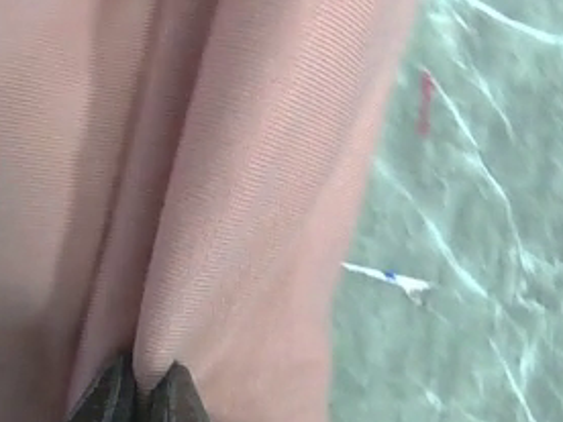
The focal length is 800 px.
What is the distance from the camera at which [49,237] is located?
0.14m

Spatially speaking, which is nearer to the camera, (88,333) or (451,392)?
(88,333)

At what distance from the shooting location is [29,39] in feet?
0.44

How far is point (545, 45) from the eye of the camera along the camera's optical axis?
26.2 cm

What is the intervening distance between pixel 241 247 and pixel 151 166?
24 millimetres

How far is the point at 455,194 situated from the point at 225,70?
0.11 metres

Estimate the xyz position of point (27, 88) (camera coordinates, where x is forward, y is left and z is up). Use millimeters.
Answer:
(134, 43, 21)

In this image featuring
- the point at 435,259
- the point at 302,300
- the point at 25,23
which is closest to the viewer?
the point at 25,23

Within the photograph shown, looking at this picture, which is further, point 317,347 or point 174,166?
point 317,347

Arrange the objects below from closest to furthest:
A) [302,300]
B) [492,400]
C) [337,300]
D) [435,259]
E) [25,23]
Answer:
[25,23]
[302,300]
[337,300]
[435,259]
[492,400]

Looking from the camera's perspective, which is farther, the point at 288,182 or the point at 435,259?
the point at 435,259

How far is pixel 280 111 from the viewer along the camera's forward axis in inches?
5.64

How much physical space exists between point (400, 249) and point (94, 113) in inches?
4.11

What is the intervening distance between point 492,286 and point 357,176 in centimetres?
7.9

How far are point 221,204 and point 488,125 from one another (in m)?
0.13

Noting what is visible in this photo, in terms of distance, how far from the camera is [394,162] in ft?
0.71

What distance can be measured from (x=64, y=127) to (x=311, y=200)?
0.163 ft

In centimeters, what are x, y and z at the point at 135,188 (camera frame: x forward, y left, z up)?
(14.8, 2.7, 0.4)

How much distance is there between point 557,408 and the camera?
290 millimetres

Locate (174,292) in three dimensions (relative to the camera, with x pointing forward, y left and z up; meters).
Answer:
(0.137, 0.019, -0.014)

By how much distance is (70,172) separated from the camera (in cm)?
14.2

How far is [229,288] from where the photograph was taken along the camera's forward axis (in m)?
0.14

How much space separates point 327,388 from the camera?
0.19 metres
